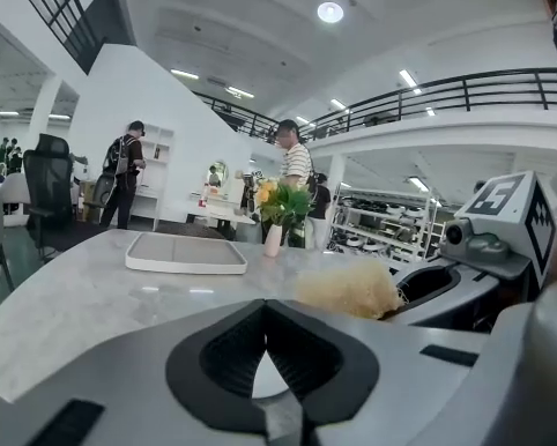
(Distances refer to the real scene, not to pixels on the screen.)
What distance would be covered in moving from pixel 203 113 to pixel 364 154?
3.463 meters

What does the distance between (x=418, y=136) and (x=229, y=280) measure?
3517 mm

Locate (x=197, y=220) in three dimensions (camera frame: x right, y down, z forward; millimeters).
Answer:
(-714, -22, 1433)

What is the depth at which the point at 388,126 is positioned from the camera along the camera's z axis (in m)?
2.701

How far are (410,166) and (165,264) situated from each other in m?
4.807

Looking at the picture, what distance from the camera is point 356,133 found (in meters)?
3.298

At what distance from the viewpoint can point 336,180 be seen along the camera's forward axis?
3.845 metres

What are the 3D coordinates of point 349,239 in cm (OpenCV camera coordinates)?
(144.0, 34.3, 344.0)

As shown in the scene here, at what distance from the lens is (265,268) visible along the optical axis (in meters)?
0.533

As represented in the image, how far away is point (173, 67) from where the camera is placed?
353.8 centimetres

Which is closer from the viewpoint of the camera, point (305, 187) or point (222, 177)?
point (305, 187)

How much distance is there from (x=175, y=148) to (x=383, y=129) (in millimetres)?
3870

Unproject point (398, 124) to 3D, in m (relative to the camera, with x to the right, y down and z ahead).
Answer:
(2.160, -1.720, 2.547)

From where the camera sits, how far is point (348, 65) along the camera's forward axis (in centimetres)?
330.9

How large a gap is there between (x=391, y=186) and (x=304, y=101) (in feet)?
12.165

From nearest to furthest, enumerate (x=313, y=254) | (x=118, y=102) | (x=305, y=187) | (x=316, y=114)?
1. (x=305, y=187)
2. (x=313, y=254)
3. (x=118, y=102)
4. (x=316, y=114)

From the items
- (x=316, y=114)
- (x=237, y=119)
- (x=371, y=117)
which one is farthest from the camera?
(x=316, y=114)

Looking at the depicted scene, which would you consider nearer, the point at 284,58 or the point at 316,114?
the point at 284,58

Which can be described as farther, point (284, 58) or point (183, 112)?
point (284, 58)

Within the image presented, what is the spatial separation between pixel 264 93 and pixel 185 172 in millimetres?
4202

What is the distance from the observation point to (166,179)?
2.699 meters

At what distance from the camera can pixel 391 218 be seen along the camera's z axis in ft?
9.125

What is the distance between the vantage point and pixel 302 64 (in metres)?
3.835
